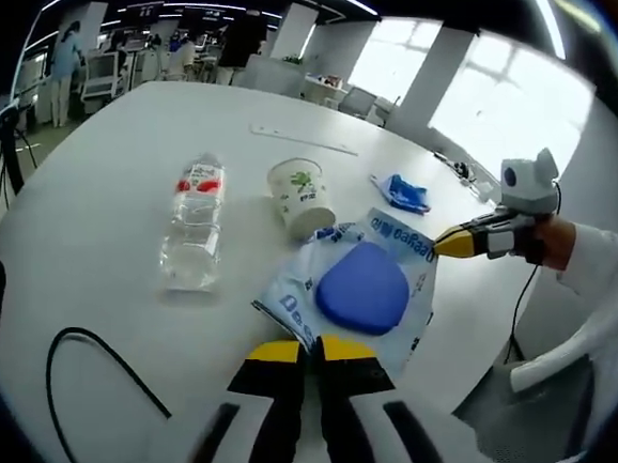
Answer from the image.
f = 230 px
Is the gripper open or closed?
Closed, or nearly so
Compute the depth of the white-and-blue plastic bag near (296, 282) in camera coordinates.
143 millimeters.
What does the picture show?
A gripper with yellow tips is over a white table holding a clear bottle, a paper cup, and a blue object on a printed plastic bag, with an office-like room behind.
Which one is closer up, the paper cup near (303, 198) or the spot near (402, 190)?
The paper cup.
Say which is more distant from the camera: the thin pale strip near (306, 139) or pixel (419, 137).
Pixel (419, 137).
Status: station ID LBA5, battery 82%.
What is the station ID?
The station ID is LBA5.
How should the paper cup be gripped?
Grip it gently around the sides so it doesn't get crushed.
